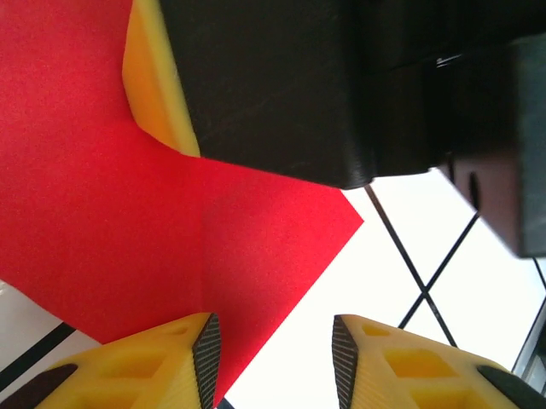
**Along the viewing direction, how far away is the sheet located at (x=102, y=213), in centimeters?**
9.5 centimeters

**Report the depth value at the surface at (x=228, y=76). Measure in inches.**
2.5 inches

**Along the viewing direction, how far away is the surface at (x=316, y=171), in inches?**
2.5 inches

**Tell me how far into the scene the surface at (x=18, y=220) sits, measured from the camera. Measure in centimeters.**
8.5 centimeters

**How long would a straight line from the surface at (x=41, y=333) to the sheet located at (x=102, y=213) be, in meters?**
0.034 meters

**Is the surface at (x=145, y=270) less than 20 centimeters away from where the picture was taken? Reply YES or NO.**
YES

